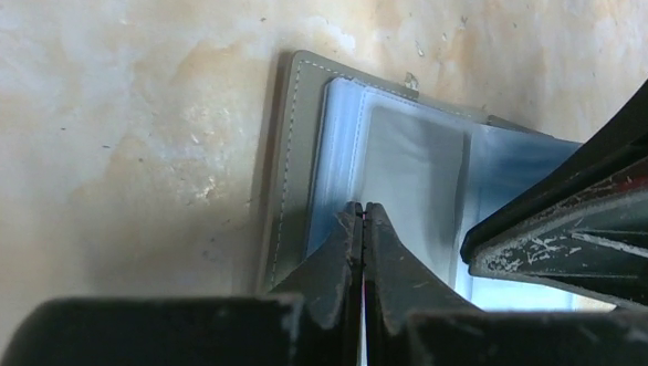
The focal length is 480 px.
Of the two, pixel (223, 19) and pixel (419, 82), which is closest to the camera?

pixel (223, 19)

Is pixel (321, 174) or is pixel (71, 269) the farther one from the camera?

pixel (321, 174)

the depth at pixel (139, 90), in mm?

about 121 mm

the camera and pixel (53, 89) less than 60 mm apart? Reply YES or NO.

NO

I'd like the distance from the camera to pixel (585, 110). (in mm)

about 268 mm

